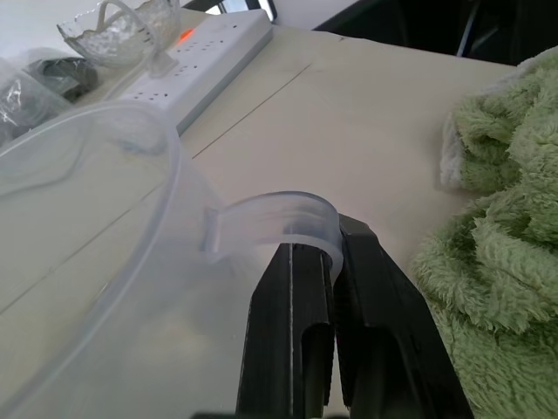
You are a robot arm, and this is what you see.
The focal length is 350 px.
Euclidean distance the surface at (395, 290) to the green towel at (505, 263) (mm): 61
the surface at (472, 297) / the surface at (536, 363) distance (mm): 23
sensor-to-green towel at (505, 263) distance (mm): 104
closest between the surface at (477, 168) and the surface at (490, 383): surface at (490, 383)
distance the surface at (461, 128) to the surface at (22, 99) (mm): 429
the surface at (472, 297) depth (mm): 109
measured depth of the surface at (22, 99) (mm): 369
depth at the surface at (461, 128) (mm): 170
